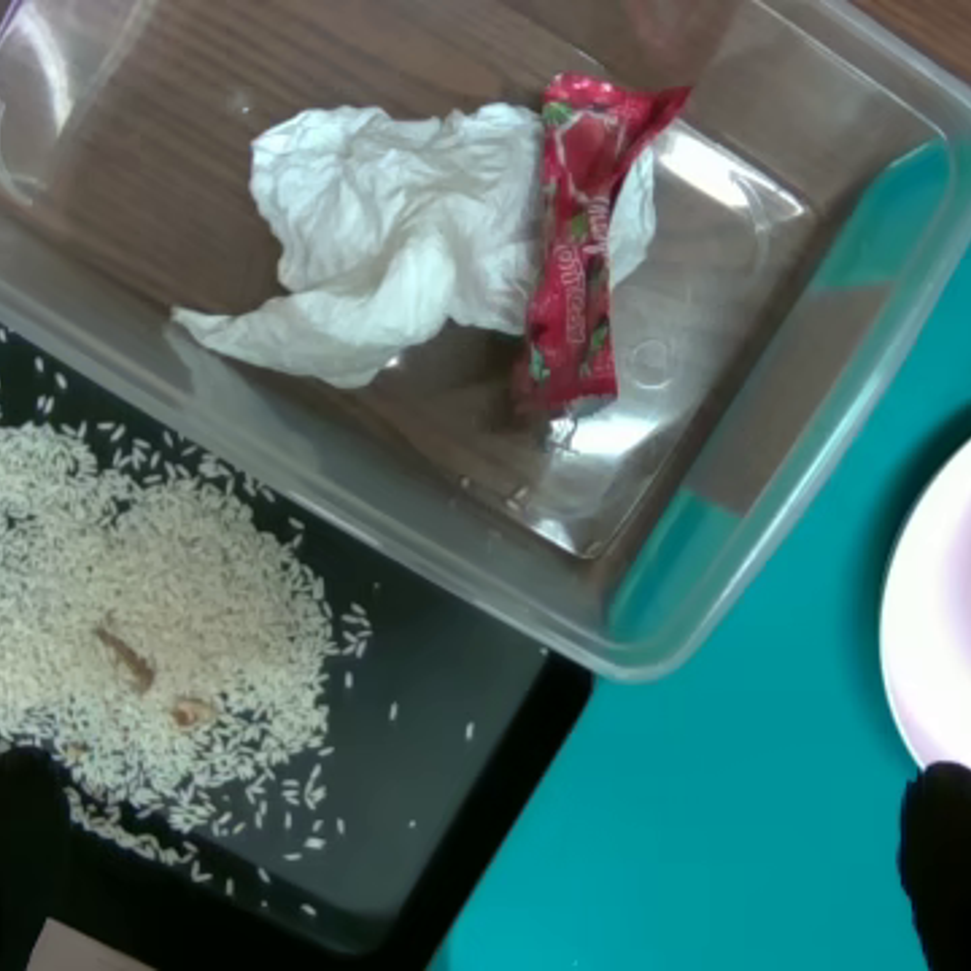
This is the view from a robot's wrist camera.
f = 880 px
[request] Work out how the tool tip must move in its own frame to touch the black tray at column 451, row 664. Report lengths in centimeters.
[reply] In the end effector's own frame, reaching the black tray at column 451, row 664 takes a move of 1.5 cm left, 14.0 cm down and 20.6 cm forward.
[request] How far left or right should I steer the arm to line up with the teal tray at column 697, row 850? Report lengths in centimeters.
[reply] Something like 8.4 cm right.
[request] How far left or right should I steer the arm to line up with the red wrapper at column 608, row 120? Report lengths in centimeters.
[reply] Something like 4.1 cm right.
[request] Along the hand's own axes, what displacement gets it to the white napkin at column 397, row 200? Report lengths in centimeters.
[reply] Shift 2.9 cm left, 3.2 cm up and 22.0 cm forward.
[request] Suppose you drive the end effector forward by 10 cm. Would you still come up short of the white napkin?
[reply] yes
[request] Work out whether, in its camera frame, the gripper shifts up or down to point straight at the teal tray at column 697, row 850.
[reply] Down, in the camera frame.
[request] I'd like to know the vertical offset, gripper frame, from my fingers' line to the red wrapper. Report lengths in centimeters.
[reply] Should be 5.4 cm up.
